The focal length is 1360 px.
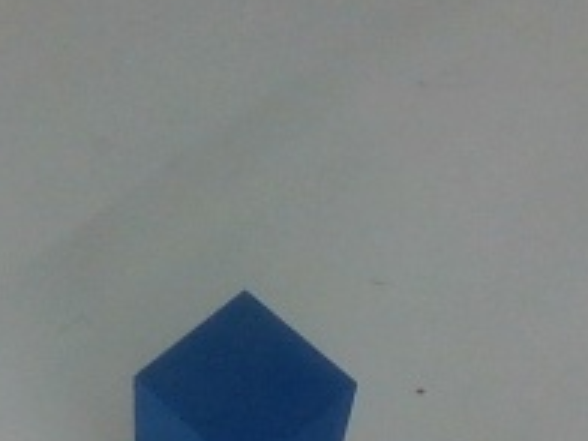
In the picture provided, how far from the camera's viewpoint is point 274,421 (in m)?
0.409

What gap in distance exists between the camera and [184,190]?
685 millimetres

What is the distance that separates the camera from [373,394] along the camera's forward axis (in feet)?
1.993

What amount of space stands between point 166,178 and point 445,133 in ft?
0.483

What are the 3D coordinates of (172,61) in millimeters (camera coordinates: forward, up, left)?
(746, 86, 66)

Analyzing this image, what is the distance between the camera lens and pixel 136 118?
0.716 metres

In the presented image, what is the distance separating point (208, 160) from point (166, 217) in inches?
1.73

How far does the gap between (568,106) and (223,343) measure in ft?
1.193

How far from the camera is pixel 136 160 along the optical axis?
69.7 cm

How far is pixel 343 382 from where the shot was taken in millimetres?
419

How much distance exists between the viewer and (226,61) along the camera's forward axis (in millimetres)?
748

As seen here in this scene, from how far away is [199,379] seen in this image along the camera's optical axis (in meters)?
0.417

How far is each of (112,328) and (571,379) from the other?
21.0 centimetres

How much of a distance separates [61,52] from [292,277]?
7.79 inches

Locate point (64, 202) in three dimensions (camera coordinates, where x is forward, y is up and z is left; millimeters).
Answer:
(675, 9, 115)

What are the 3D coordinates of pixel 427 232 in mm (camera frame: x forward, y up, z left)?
(673, -6, -65)

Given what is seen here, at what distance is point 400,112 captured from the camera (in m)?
0.728

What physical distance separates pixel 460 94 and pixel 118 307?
0.225 m
